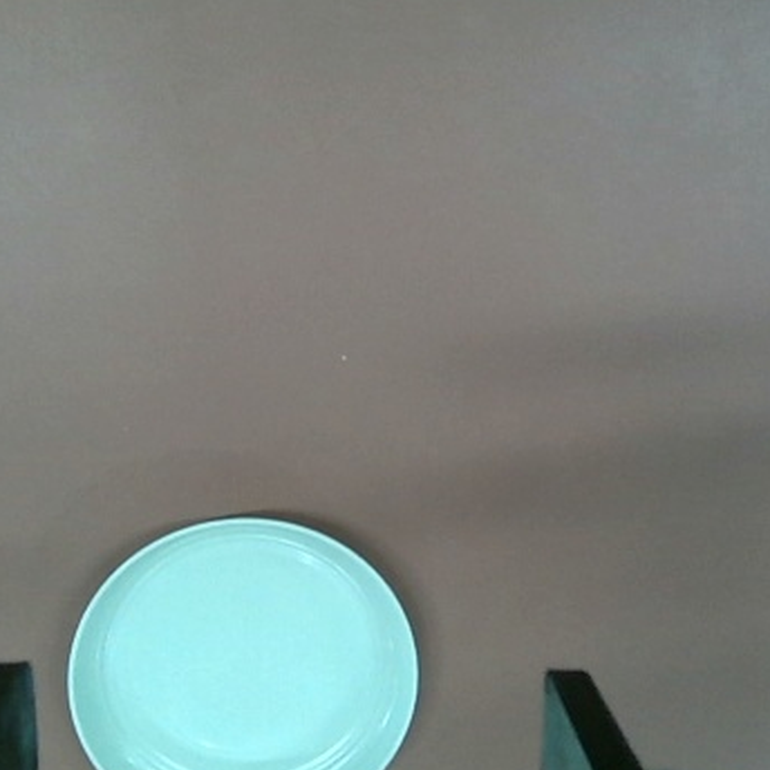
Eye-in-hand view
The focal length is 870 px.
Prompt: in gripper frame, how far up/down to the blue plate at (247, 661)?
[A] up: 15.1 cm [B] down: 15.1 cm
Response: [B] down: 15.1 cm

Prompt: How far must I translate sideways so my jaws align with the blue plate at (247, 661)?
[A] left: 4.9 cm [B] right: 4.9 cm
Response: [A] left: 4.9 cm

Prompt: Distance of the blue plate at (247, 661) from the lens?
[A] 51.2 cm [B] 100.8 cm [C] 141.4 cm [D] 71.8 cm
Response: [A] 51.2 cm

